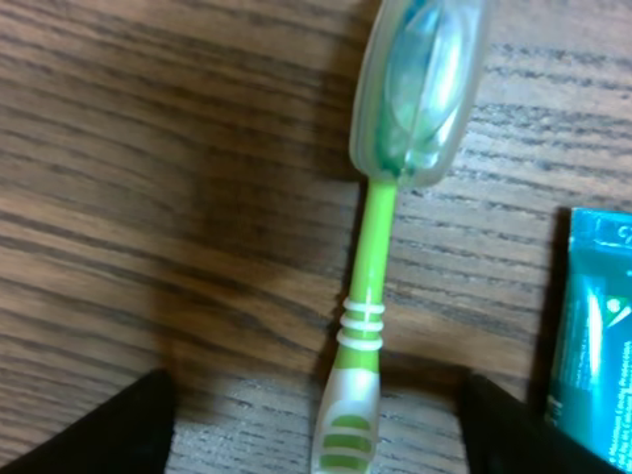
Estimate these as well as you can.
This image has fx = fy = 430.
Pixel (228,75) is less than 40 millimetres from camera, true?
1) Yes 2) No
2

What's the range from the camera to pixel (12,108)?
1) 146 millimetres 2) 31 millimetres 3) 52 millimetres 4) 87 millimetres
4

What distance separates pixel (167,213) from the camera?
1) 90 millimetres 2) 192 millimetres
1

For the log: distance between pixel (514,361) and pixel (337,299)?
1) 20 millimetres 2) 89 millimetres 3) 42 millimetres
3

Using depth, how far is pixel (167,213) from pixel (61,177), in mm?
23 millimetres

